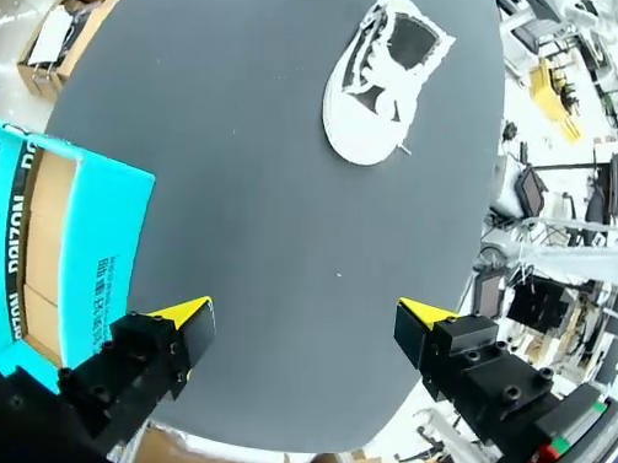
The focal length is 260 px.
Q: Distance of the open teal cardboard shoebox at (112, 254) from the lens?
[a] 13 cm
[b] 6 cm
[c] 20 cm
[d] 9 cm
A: c
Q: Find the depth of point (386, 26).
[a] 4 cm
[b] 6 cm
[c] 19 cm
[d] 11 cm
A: c
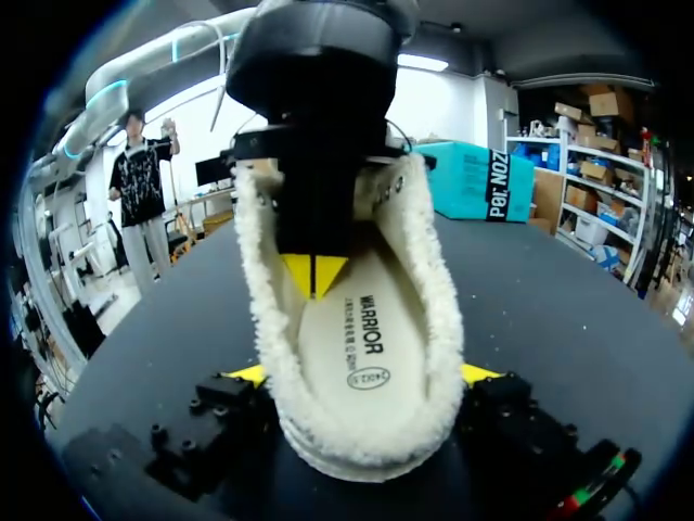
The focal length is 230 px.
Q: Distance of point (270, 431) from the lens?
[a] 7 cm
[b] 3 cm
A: a
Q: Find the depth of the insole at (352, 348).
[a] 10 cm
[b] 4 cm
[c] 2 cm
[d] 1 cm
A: a
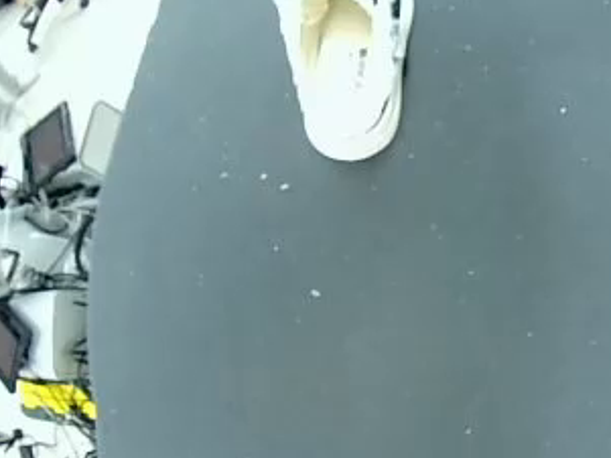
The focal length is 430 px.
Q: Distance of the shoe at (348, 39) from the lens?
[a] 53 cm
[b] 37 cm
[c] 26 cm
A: b
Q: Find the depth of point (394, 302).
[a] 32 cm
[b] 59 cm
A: a
